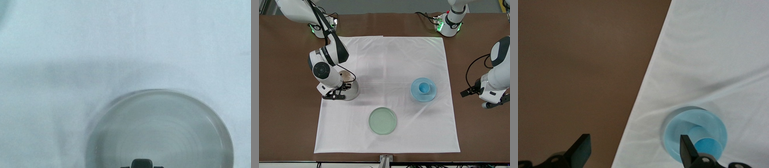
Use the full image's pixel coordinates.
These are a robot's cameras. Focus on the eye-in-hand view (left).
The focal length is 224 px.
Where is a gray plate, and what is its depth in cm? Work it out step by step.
Pixel: (160, 134)
Edges: (88, 138), (232, 148)
Span in pixels = sqrt((232 - 88)**2 + (148 - 138)**2) = 144 px
Physical span ~ 18.4 cm
Distance = focal length * physical span / span in pixels = 224 * 18.4 / 144 = 28.6 cm
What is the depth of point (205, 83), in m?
0.27
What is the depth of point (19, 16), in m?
0.25
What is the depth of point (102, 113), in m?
0.28
